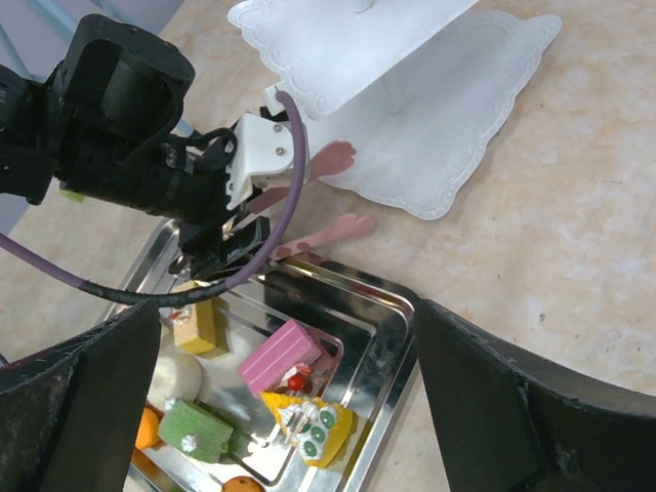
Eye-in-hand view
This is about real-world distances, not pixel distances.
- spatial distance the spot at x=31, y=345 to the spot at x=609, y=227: 634 millimetres
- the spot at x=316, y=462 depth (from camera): 324 millimetres
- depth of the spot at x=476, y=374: 102 millimetres
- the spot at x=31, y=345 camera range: 531 millimetres
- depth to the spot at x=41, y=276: 582 millimetres
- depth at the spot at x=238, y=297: 449 millimetres
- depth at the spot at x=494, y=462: 93 millimetres
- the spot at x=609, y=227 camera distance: 355 millimetres
